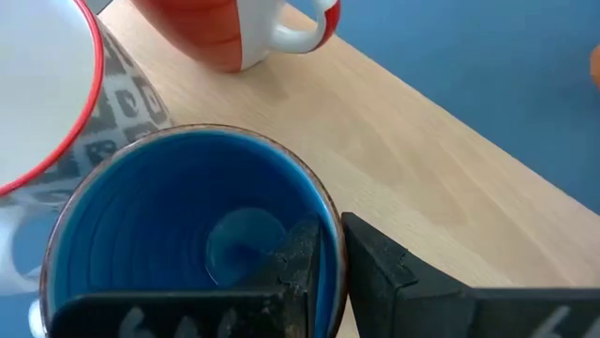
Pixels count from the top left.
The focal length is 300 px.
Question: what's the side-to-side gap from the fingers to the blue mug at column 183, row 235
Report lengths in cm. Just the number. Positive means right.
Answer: -6.7

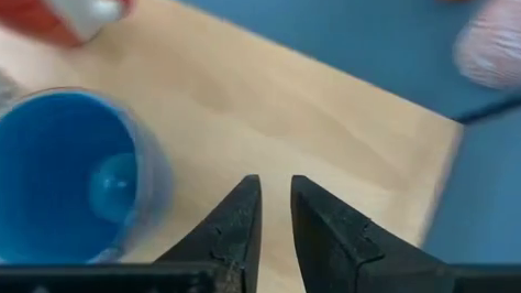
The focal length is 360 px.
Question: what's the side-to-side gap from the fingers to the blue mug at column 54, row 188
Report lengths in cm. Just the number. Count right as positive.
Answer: -12.6

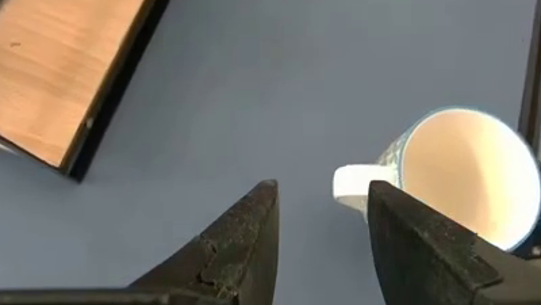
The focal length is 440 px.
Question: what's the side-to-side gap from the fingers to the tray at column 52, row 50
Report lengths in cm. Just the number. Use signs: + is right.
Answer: -16.7

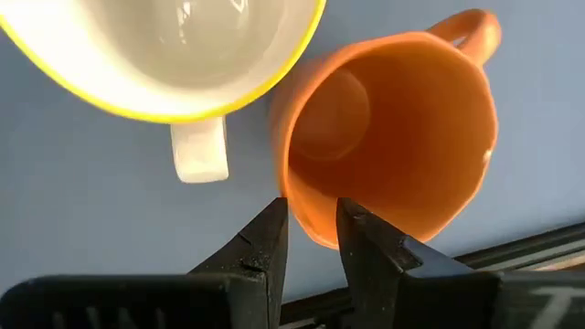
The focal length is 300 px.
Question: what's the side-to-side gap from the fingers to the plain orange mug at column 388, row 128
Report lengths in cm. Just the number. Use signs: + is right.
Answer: +4.9

